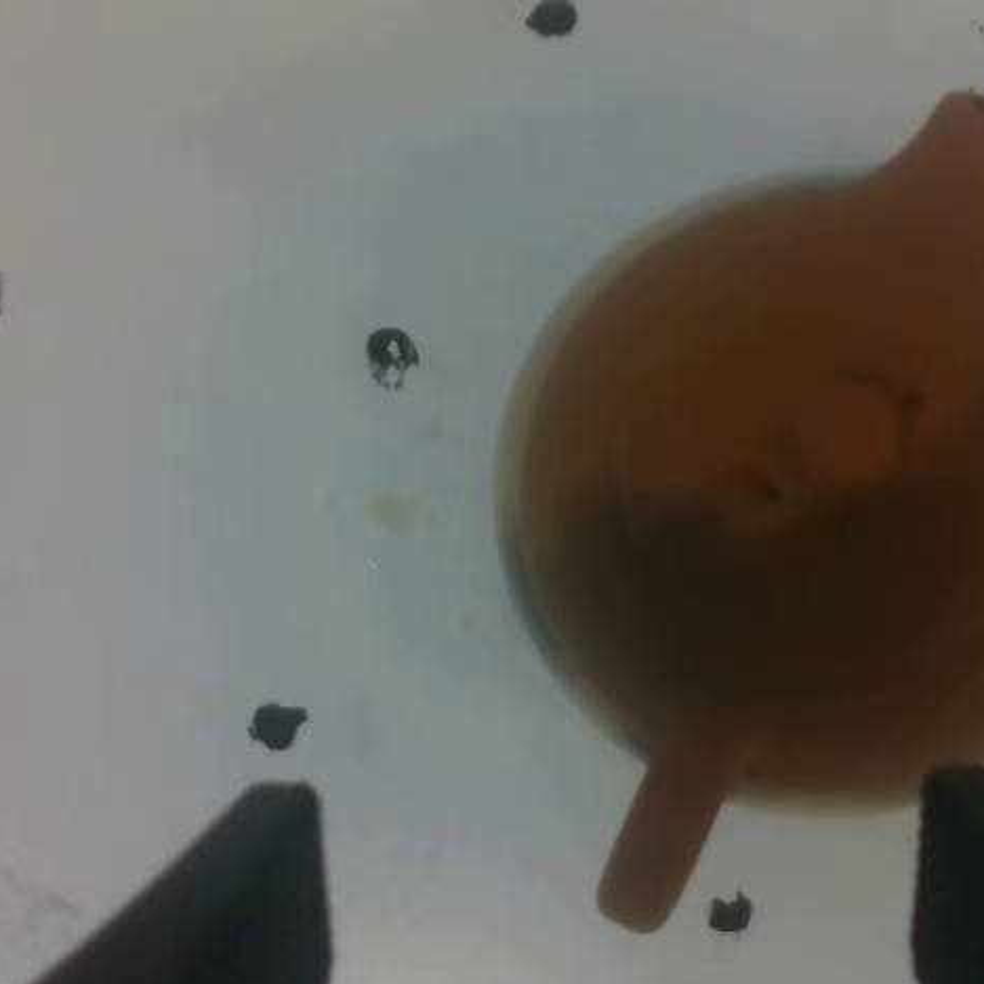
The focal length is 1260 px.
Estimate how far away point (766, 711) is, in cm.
16.5
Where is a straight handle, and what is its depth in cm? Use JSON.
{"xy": [663, 844], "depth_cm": 16.8}
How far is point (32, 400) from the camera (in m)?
0.245
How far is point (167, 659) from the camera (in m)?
0.237
